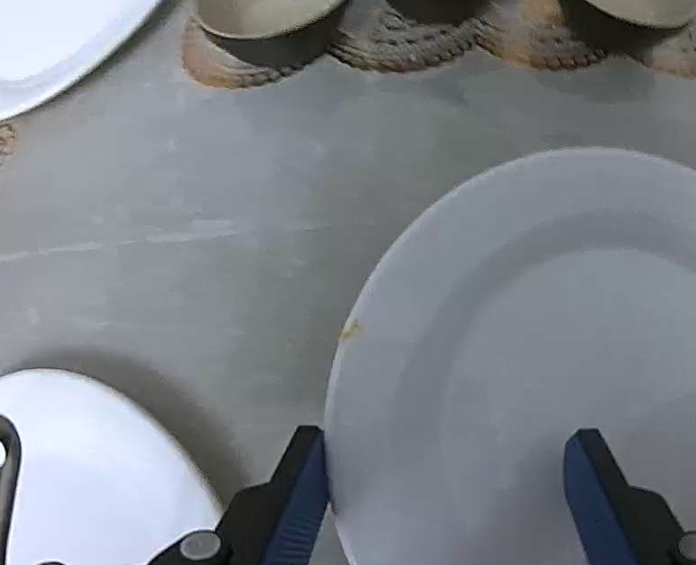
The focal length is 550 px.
Of point x=124, y=492 and point x=353, y=233, the one farther from the camera is point x=353, y=233.
Along the camera's viewing axis, point x=348, y=477 is 11.2cm out.
Along the camera's viewing axis, point x=180, y=383 is 16.7cm out.
The 3D distance between point x=348, y=477 and point x=113, y=24 comes to 22.4cm.
Point x=180, y=383 and point x=353, y=233 sit about 7.3cm from each other.
From the lens, point x=416, y=534 is about 11.1cm away.
Point x=502, y=149 appears at a camera distance of 17.7cm.
